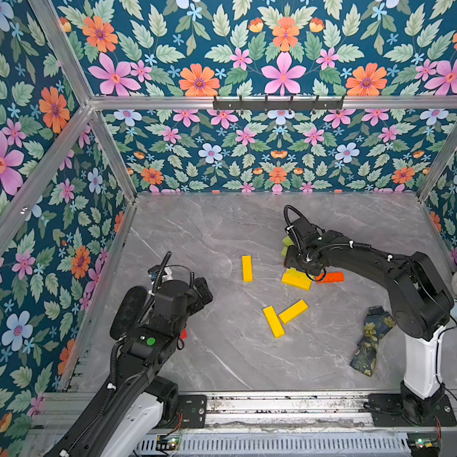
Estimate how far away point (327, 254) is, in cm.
67.5
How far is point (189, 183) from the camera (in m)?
1.226
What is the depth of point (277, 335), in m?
0.867
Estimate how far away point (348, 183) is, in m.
1.235
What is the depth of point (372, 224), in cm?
114.1
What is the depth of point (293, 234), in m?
0.777
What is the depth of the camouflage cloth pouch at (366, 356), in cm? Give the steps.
Real span ≈ 7.8 cm
Endpoints: (360, 370), (371, 342)
Apparent span = sqrt((371 - 360)^2 + (370 - 342)^2) = 30 px
Focal length ≈ 300 px
Distance from the camera = focal length * real span / apparent span = 300 * 7.8 / 30 = 78.0 cm
